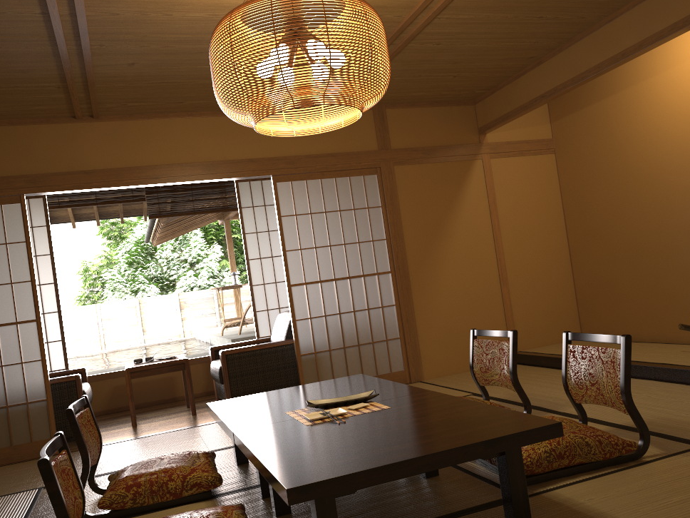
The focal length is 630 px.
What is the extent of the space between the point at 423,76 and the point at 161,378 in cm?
394

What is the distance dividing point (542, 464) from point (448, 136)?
12.7 ft

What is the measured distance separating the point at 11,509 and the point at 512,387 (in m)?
2.83

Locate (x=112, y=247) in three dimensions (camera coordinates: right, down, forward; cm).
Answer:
(-819, -41, 2227)

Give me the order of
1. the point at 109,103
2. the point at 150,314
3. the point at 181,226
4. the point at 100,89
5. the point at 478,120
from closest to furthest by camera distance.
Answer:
the point at 100,89
the point at 109,103
the point at 478,120
the point at 181,226
the point at 150,314

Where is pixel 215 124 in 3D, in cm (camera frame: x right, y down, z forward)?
(-106, -110, 521)

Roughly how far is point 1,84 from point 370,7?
8.74ft

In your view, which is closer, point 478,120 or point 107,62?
point 107,62

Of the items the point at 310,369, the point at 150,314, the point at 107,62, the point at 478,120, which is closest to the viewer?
the point at 107,62

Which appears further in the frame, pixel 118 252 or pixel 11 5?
pixel 118 252

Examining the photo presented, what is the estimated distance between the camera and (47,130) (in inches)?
188

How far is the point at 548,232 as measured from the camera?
6.18 m

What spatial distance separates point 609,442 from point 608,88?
381 cm

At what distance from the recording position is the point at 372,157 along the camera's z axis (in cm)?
562

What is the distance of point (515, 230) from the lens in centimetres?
606

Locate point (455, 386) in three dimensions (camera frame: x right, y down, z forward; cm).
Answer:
(90, 104, 512)

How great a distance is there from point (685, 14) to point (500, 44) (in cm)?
121

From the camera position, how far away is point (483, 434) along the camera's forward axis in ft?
7.11

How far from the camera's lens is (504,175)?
6074mm

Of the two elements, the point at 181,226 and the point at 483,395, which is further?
the point at 181,226

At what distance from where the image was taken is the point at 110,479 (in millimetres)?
3252

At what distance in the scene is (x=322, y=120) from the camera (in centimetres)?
322

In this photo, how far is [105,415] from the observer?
6.17 metres
